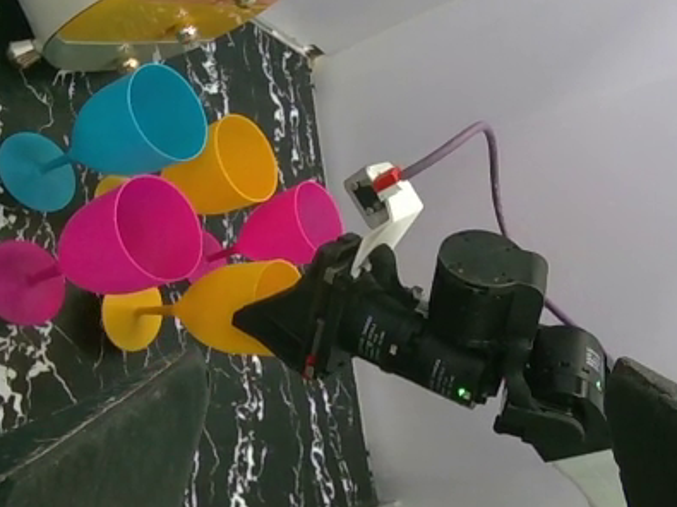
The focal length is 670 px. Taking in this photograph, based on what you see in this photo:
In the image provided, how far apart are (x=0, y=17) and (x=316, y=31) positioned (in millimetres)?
560

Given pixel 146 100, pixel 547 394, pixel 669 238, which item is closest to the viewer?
pixel 547 394

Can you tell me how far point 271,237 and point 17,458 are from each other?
2.031ft

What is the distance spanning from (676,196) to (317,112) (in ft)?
1.993

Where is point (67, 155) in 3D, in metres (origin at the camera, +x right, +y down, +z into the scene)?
(-0.231, -0.085, 0.604)

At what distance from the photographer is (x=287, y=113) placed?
3.355 feet

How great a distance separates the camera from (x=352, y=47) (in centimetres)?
113.4

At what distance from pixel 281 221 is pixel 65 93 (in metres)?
0.246

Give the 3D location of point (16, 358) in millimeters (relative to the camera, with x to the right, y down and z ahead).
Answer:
(-260, 86, 573)

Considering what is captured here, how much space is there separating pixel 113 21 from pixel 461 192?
0.552 metres

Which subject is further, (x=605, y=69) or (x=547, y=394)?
(x=605, y=69)

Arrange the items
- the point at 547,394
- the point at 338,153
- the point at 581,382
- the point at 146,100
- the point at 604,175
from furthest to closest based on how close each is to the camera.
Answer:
the point at 338,153
the point at 604,175
the point at 146,100
the point at 547,394
the point at 581,382

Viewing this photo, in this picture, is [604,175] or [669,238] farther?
[604,175]

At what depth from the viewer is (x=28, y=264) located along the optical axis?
59.9 cm

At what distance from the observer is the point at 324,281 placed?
18.86 inches

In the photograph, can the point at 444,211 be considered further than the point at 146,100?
Yes

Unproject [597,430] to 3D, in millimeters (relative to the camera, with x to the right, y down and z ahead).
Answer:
(41, 28, 102)

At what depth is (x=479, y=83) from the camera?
991mm

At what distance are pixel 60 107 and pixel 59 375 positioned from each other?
26.1 centimetres

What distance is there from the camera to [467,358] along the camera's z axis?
44.2 cm

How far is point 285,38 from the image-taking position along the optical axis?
107.9 cm

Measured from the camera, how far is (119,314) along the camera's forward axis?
0.639 m

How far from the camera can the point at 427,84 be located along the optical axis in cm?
104.0
